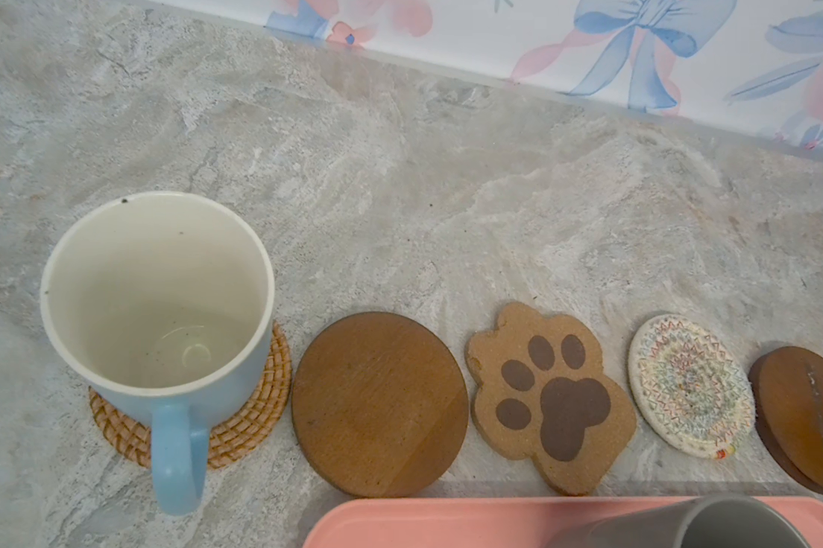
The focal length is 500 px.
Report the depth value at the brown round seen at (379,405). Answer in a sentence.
The brown round seen at (379,405) lies at roughly 302 mm from the camera.
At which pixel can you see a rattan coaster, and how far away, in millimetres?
(241,435), 280 mm
